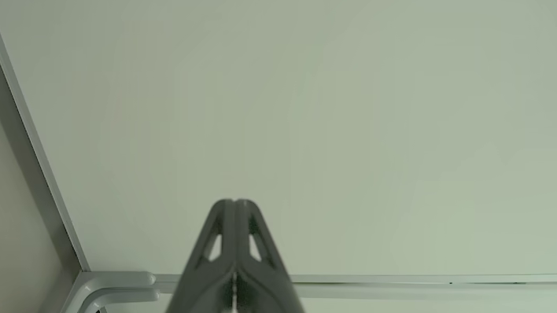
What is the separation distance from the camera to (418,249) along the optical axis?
85.9 cm

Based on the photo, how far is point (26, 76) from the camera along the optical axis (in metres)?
0.613

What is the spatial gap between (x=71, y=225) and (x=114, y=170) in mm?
194

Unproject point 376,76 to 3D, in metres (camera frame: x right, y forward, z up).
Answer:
(0.153, 0.652, 0.125)

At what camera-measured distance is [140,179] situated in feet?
2.406

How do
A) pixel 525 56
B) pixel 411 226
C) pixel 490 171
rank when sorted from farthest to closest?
pixel 411 226, pixel 490 171, pixel 525 56

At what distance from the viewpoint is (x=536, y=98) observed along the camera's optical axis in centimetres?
67.1

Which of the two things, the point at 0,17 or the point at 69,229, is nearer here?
the point at 0,17

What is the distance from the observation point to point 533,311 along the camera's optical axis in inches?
37.28

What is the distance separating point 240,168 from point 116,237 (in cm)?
33.5

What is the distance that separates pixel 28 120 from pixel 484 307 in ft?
3.491

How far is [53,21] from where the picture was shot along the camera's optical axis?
0.573 metres

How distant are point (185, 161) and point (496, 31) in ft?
1.747

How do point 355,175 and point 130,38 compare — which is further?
point 355,175

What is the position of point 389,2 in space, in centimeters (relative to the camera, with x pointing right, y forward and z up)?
(15.6, 59.4, 21.8)

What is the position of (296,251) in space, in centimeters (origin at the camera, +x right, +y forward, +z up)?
(4.1, 85.1, -20.9)

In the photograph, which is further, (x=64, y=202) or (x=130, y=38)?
(x=64, y=202)

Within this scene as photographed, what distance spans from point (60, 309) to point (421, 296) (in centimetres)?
86.8

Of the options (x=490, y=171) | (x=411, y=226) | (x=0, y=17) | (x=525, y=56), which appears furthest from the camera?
(x=411, y=226)

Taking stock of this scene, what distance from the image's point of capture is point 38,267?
0.772 metres

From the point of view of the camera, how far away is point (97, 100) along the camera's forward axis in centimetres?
64.3

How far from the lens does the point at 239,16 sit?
59.3cm

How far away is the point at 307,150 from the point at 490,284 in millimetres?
551
